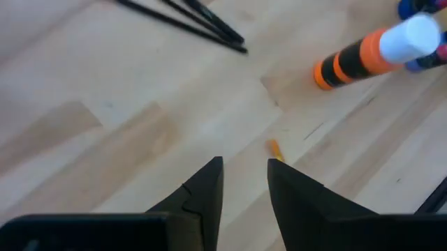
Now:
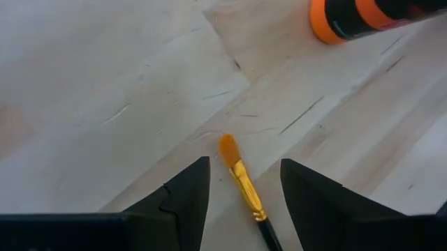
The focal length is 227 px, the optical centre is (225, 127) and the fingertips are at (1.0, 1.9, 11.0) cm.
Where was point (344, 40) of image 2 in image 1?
[333, 88]
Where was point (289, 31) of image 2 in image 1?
[303, 84]
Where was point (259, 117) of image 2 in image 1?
[290, 131]
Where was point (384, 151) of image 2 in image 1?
[373, 155]
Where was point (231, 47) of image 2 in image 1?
[273, 94]
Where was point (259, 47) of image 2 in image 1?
[287, 93]
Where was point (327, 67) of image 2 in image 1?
[327, 103]
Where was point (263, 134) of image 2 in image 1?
[293, 140]
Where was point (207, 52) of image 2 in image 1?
[260, 97]
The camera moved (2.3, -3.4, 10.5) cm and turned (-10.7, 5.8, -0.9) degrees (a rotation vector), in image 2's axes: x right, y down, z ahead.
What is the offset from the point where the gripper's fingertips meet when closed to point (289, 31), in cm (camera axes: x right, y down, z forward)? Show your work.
In image 1: (303, 84)
Lens distortion: small, but there's too little parallax to triangulate reliably
Depth by eye: about 12.8 cm
Right of the camera = (x - centre x) * depth / focal length = (289 - 225) * 12.8 / 227 = 3.6 cm
Down from the camera = (y - centre y) * depth / focal length = (31 - 127) * 12.8 / 227 = -5.4 cm
Offset = (right, down, depth) - fingertips = (3.6, -5.4, 12.8) - (1.0, 1.9, 11.0) = (2.6, -7.3, 1.8) cm
Between the fingers? no
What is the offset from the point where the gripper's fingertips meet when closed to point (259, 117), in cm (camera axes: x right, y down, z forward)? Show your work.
In image 1: (290, 131)
Lens distortion: small
Without the rotation = (290, 131) rotated by (10.7, -5.8, 0.9) degrees = (267, 89)
Disparity in y = 89 - 117 = -28 px
Pixels from centre = 89 - 127 = -38 px
Depth = (focal length * move down - pixels from centre * move ahead) / disparity = (227 * (-3.4) - (-38) * 10.5) / (-28) = (-771.8 - (-399)) / (-28) = -372.8 / (-28) = 13.3 cm
Right of the camera = (x - centre x) * depth / focal length = (259 - 225) * 13.3 / 227 = 2.0 cm
Down from the camera = (y - centre y) * depth / focal length = (117 - 127) * 13.3 / 227 = -0.6 cm
Offset = (right, down, depth) - fingertips = (2.0, -0.6, 13.3) - (1.0, 1.9, 11.0) = (1.0, -2.5, 2.3) cm
Between the fingers? no
